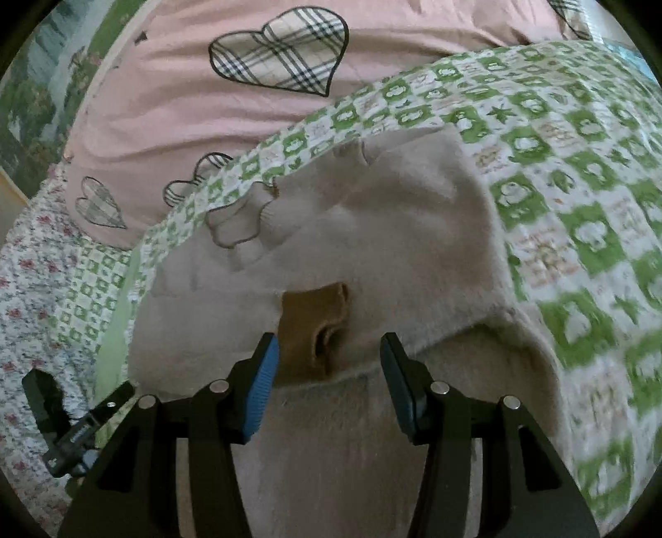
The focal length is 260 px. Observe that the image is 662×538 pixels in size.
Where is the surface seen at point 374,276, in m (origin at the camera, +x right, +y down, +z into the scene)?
(0.029, 0.000, 0.167)

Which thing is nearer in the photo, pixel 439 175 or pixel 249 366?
pixel 249 366

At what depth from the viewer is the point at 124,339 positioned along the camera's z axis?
0.41 m

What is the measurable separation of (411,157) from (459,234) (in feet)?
0.26

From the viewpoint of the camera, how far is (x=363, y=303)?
0.16 meters

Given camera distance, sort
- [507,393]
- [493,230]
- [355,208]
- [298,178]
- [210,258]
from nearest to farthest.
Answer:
[507,393] < [493,230] < [355,208] < [298,178] < [210,258]

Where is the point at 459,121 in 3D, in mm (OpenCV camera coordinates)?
(119, -144, 185)

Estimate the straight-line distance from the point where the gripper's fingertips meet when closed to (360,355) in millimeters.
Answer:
22

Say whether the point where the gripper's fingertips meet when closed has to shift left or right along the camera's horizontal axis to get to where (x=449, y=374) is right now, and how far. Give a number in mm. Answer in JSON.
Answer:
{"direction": "right", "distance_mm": 59}

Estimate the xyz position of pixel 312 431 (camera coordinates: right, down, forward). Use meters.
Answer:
(-0.012, 0.101, 0.146)

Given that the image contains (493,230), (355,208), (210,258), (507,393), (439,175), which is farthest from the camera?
(210,258)

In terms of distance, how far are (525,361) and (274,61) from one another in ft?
1.43

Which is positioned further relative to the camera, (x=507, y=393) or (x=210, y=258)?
(x=210, y=258)

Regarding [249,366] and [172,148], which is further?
[172,148]

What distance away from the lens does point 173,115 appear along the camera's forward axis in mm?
311

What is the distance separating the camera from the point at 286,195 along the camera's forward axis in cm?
26.9

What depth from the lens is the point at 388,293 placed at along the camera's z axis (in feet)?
0.50

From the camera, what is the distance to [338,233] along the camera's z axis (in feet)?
0.68

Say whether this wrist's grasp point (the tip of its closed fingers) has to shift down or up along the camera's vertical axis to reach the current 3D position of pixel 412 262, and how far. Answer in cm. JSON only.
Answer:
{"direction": "up", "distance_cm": 4.5}

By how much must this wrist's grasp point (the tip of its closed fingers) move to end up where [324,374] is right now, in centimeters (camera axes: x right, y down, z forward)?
(-0.5, 2.3, 1.9)

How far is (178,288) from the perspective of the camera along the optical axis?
33.2 centimetres

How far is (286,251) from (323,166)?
96 millimetres

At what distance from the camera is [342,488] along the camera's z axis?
11.5 centimetres

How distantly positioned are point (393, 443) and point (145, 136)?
55.0cm

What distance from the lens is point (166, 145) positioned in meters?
0.35

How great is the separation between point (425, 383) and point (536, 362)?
6.2 cm

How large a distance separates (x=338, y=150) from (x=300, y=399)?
0.740 feet
